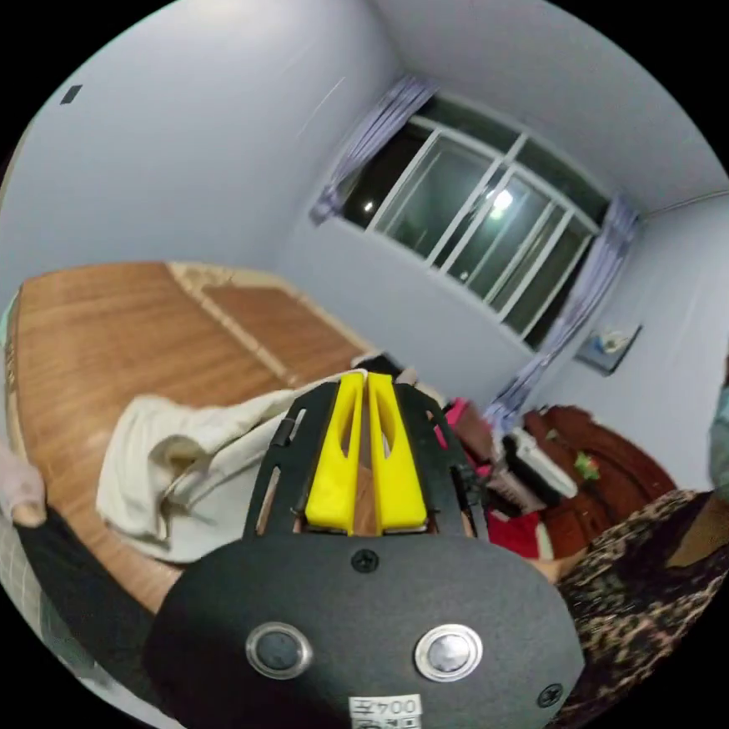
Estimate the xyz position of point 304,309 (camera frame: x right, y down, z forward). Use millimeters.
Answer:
(-455, -421, 1744)

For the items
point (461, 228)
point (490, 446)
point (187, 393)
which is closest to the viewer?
point (187, 393)

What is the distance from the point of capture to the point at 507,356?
2448 mm

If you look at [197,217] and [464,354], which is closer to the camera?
[197,217]

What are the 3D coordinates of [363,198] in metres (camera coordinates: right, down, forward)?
(-0.017, -2.027, 2.484)

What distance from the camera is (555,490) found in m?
0.824

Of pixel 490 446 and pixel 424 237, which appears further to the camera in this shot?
pixel 424 237

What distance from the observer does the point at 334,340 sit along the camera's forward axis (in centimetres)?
163.8

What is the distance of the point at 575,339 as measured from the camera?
2.066 metres

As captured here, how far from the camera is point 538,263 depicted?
87.32 inches

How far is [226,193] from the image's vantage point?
155.9 cm

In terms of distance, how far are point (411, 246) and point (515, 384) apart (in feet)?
6.548

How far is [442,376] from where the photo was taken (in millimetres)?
2690

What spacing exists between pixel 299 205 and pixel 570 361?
3.663 meters

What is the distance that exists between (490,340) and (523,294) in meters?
0.740

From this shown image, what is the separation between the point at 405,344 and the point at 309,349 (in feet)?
5.231

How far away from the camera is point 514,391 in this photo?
235.7cm

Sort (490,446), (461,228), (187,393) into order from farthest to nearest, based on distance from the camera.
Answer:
(461,228) > (490,446) > (187,393)

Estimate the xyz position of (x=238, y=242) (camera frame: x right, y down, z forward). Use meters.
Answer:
(-1.311, -1.291, 2.070)

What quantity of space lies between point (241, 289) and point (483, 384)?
8.583ft

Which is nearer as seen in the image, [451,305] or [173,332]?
[173,332]

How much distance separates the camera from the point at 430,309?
8.447ft

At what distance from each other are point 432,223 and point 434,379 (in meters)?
1.867
